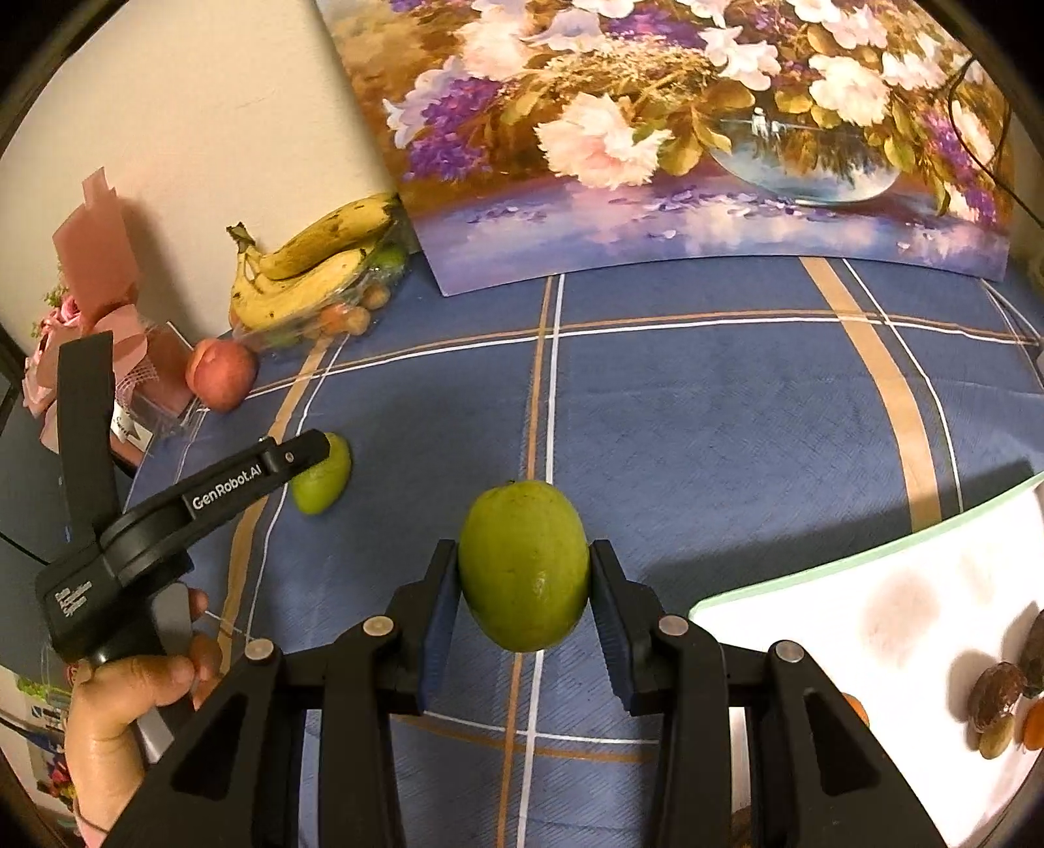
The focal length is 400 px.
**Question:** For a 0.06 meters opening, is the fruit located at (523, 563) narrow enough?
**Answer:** yes

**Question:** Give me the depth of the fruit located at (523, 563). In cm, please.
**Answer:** 9.7 centimeters

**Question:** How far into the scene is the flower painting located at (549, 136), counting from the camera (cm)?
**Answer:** 20.1 centimeters

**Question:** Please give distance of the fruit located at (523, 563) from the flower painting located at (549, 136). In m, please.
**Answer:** 0.253 meters

